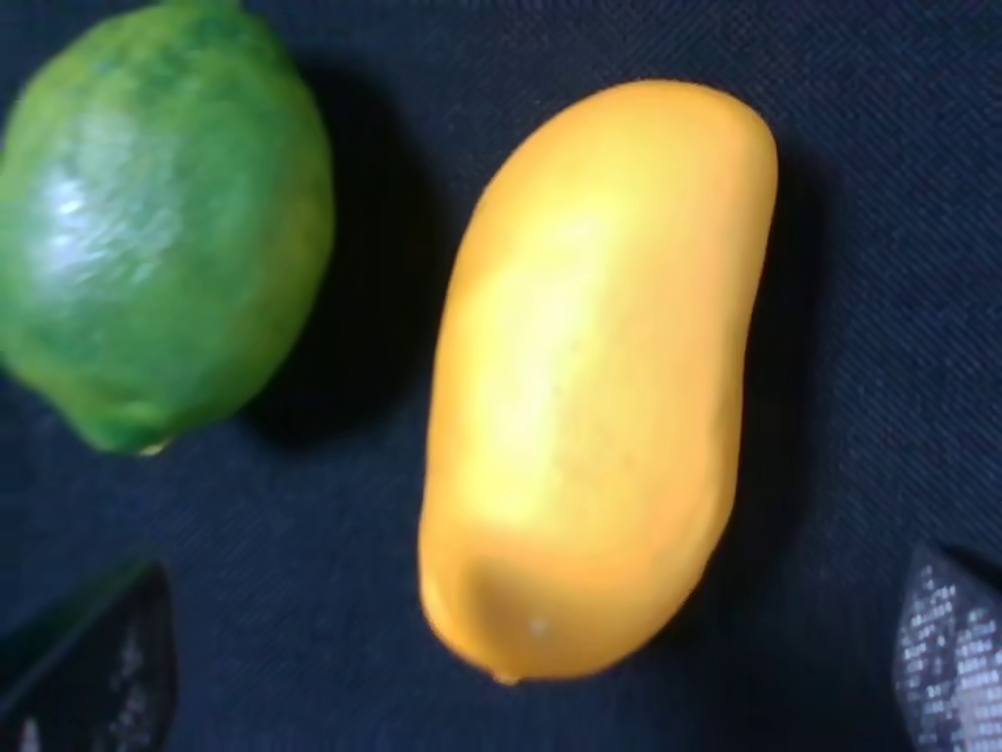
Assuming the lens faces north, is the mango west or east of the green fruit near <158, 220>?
east
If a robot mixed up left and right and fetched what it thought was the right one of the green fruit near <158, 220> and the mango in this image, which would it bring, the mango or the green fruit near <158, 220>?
the green fruit
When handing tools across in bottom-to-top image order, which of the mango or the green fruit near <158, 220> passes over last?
the green fruit
